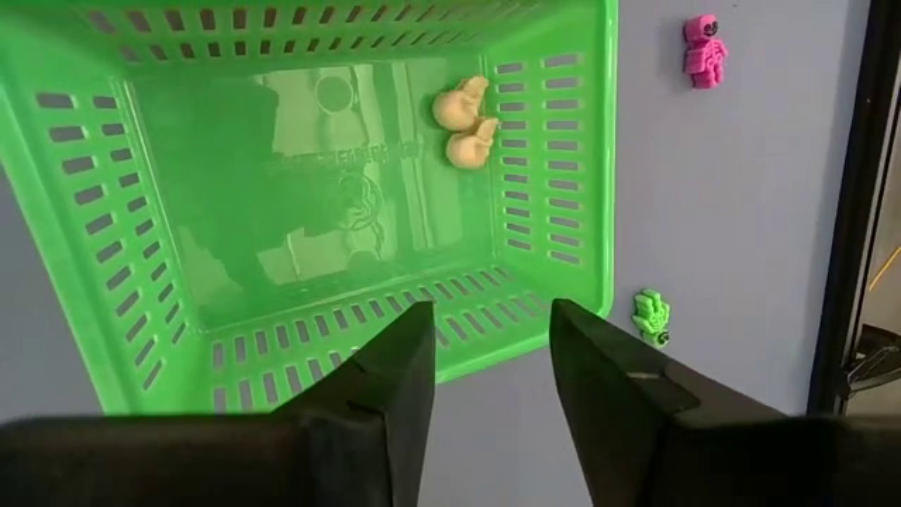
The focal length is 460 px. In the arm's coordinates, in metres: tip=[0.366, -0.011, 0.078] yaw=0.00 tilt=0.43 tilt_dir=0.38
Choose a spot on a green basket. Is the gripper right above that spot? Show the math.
Green basket: pixel (339, 211)
Where the gripper would land: (393, 260)
Error right in the image ≈ -0.020 m
Error up in the image ≈ 0.020 m
Image right, in the arm's axes = (cos(yaw), sin(yaw)) = (cos(0.00), sin(0.00)) = (1.000, 0.000)
Image up, in the arm's axes = (-sin(yaw), cos(yaw)) = (0.000, 1.000)
Move = error right * image right + error up * image up = -0.020 * (1.000, 0.000) + 0.020 * (0.000, 1.000) = (-0.020, 0.020) m
Target = tip + move = (0.366, -0.011) + (-0.020, 0.020) = (0.346, 0.009) m
Length of the move = sqrt((-0.020)^2 + 0.020^2) = 0.028 m
Lined up (within 0.02 m)? 0.028 >= 0.02, so no
